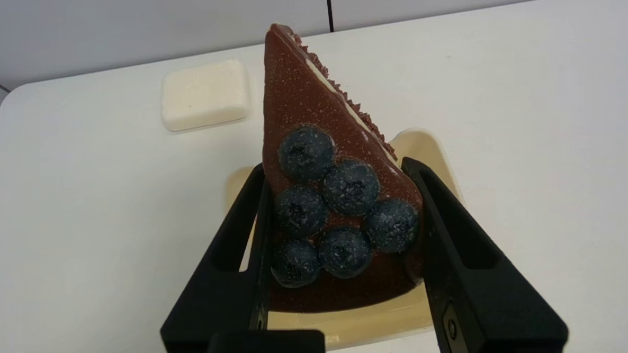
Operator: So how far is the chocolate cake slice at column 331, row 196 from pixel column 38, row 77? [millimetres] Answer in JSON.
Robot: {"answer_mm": 467}
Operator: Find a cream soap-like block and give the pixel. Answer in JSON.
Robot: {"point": [205, 93]}
